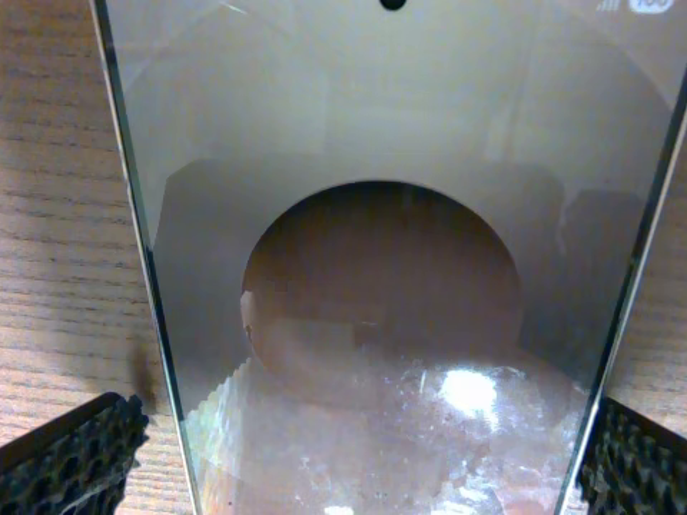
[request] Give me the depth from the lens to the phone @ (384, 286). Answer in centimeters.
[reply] About 7.9 cm from the camera.
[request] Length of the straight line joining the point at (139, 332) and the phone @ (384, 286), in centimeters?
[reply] I get 5.0 cm.
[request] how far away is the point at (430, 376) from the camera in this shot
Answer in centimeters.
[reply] The camera is 8.6 cm from the point at (430, 376).
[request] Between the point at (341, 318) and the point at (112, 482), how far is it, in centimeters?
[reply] Estimated: 5.7 cm.
